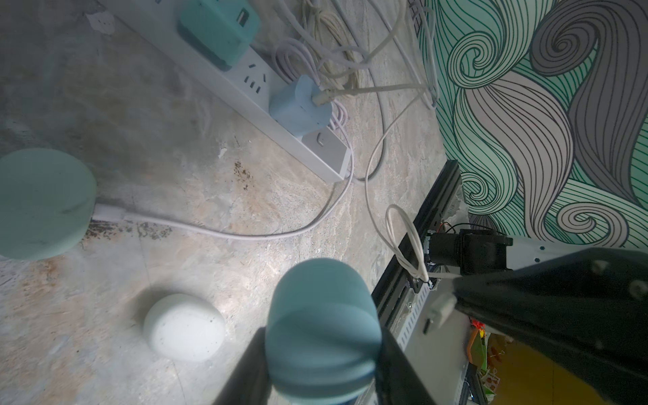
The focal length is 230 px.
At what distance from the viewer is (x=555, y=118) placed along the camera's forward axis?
1.629ft

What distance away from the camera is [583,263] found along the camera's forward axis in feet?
0.366

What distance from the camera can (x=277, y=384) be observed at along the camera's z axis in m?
0.079

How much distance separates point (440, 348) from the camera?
535mm

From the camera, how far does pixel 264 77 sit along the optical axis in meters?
0.217

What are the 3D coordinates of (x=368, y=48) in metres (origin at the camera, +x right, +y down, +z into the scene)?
(0.081, -0.247, 0.380)

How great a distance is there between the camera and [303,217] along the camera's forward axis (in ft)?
0.931

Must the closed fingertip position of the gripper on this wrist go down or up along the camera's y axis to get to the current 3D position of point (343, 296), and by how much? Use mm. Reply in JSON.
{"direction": "up", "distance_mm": 22}

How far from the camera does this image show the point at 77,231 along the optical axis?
0.139m

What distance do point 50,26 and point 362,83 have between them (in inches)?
13.26

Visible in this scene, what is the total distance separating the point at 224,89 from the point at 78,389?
235mm

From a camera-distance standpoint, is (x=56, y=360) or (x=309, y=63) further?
(x=309, y=63)

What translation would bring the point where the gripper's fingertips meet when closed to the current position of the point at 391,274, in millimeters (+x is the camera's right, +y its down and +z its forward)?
(128, 64, 314)

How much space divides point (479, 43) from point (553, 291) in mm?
596

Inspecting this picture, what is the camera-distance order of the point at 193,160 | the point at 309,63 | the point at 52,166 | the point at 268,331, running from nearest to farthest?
the point at 268,331
the point at 52,166
the point at 193,160
the point at 309,63

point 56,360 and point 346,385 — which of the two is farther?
point 56,360

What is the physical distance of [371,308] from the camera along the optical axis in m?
0.080

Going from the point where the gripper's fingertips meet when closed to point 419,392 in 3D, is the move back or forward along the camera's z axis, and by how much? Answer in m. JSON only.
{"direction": "back", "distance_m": 0.033}

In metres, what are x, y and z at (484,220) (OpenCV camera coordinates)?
(0.506, 0.041, 0.698)

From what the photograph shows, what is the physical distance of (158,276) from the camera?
0.607 feet

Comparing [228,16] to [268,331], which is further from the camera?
[228,16]

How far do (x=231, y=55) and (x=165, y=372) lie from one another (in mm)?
243

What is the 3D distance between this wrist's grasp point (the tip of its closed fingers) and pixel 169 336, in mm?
138

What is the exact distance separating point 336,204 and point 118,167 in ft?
0.765

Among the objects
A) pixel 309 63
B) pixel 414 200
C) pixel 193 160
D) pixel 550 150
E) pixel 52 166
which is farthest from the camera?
pixel 550 150

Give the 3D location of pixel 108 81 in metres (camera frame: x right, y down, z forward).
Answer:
(-0.156, -0.087, 0.168)

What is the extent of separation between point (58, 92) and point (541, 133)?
0.785 metres
